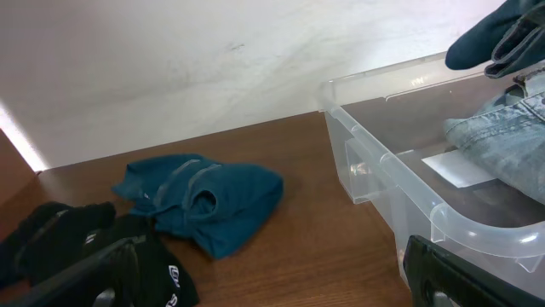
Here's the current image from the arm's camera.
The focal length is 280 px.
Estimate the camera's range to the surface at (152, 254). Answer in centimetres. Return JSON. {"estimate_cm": 27.9}
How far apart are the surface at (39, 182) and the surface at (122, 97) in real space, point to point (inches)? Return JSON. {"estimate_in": 10.4}
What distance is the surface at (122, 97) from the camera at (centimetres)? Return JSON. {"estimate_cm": 58.3}
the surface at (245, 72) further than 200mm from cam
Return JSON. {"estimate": true}
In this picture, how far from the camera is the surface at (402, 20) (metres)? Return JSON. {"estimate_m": 0.541}
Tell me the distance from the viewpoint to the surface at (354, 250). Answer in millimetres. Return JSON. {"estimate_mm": 292}
